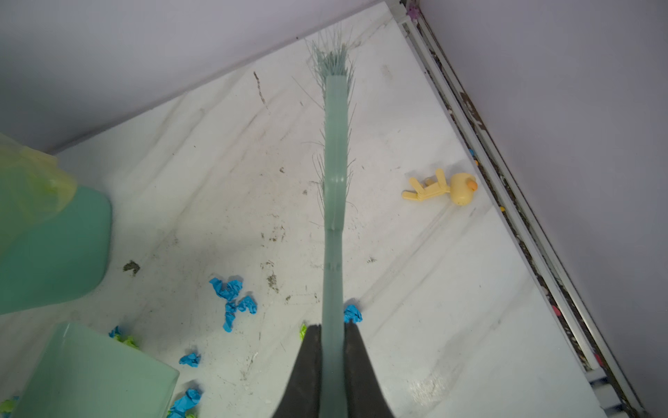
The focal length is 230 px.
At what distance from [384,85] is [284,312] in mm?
385

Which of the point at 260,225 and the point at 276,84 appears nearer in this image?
the point at 260,225

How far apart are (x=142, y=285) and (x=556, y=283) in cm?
64.7

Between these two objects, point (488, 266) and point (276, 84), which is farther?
point (276, 84)

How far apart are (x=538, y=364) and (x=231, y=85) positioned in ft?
2.050

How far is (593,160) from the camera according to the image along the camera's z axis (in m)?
0.266

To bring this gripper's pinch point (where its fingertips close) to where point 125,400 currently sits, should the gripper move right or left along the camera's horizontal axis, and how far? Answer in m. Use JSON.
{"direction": "left", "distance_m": 0.194}

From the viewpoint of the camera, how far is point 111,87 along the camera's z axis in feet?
1.425

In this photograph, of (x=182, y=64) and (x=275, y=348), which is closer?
(x=275, y=348)

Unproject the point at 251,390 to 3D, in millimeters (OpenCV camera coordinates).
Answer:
(-113, 253, 337)

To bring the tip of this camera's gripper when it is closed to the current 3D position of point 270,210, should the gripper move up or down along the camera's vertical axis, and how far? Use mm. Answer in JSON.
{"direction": "up", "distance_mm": 38}

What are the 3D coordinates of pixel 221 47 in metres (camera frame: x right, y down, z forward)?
(-0.202, -0.272, 0.440)

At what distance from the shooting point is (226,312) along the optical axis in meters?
0.360

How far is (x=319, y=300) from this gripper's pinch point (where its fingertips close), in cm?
26.9

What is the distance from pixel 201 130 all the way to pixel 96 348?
33.3 centimetres

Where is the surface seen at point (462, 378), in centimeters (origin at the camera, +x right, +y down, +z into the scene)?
(17.2, 21.4, 30.4)

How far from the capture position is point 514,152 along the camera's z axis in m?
0.370

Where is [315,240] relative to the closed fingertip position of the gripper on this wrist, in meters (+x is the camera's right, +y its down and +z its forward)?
(-0.021, 0.006, 0.274)

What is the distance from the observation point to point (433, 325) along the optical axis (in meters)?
0.321

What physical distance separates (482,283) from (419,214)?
11.9 cm

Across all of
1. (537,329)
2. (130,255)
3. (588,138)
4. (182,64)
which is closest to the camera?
(588,138)

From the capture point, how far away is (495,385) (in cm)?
29.8

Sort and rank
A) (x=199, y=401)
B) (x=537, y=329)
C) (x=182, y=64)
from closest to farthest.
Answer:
(x=537, y=329), (x=199, y=401), (x=182, y=64)

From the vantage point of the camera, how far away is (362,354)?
0.246ft

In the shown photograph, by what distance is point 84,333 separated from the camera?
0.797 feet

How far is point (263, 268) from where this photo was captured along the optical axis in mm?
371

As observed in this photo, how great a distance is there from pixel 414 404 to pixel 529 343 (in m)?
0.166
